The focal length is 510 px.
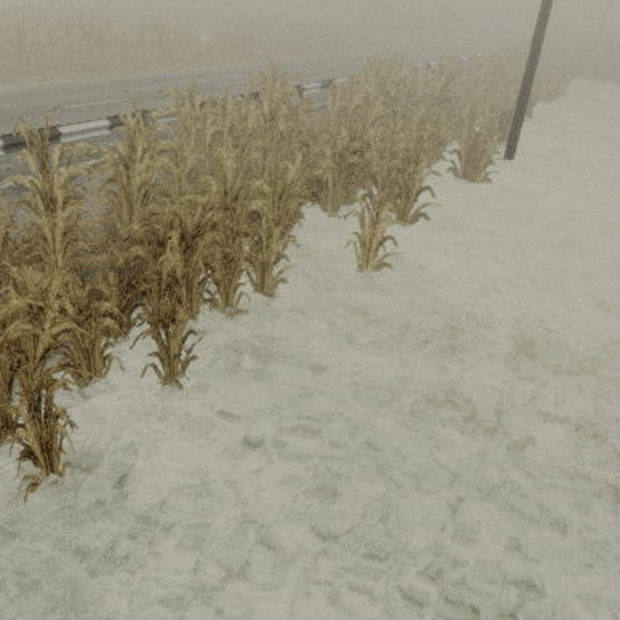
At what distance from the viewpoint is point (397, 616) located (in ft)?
13.1

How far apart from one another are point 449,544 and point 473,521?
1.08 feet

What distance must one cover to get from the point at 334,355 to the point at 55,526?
316 cm

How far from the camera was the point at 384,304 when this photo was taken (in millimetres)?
7390

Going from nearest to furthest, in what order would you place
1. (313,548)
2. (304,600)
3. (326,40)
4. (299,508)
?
(304,600) < (313,548) < (299,508) < (326,40)

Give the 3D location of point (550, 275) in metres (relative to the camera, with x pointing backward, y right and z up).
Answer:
(-8.46, 4.16, 0.60)

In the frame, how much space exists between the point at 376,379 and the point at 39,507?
335 cm

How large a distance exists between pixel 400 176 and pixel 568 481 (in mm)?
5839

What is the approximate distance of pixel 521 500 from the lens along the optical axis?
4.79m

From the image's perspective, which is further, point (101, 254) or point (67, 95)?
point (67, 95)

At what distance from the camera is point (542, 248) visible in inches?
369

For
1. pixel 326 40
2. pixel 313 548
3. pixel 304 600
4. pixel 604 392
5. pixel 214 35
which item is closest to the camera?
pixel 304 600

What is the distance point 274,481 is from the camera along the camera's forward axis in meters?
4.86

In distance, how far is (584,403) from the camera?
19.3 ft

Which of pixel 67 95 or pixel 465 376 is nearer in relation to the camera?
pixel 465 376

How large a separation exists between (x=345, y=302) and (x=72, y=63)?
17664mm

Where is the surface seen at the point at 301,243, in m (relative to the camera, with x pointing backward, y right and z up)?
(-8.76, -0.12, 1.18)

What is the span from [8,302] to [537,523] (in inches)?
186

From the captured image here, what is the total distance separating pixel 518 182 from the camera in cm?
1286

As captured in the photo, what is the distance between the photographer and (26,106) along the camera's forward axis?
499 inches

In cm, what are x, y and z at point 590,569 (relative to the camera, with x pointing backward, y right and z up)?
(-430, 229, -207)

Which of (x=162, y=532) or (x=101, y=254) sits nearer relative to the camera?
(x=162, y=532)

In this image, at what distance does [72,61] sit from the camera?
746 inches
